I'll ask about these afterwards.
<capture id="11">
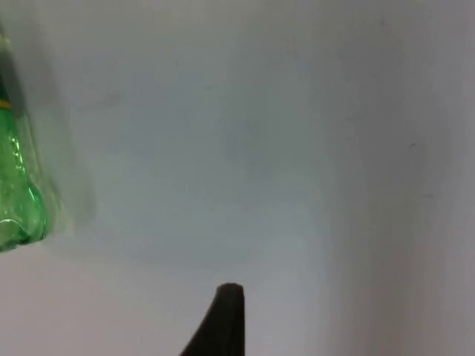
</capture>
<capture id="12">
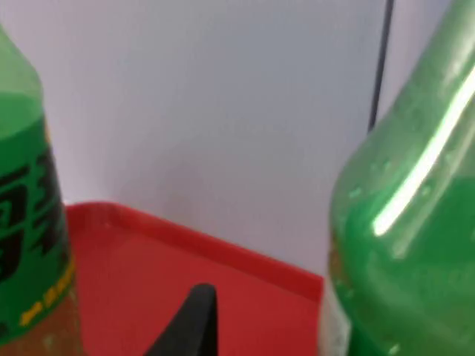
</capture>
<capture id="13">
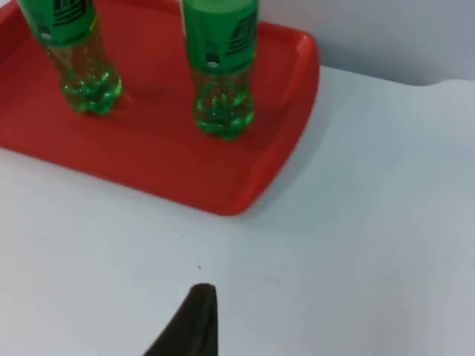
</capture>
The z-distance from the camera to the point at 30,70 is 52.4cm.
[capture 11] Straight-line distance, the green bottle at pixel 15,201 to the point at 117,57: 13.0cm.
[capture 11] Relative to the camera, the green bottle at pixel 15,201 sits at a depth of 32.0cm.
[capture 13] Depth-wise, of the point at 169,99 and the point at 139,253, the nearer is the point at 139,253.
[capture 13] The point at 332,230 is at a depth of 41.4cm.
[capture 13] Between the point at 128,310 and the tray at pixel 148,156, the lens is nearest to the point at 128,310.
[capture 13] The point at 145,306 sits 38.2cm from the camera.
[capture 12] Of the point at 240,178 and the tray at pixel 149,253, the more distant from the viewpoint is the tray at pixel 149,253.
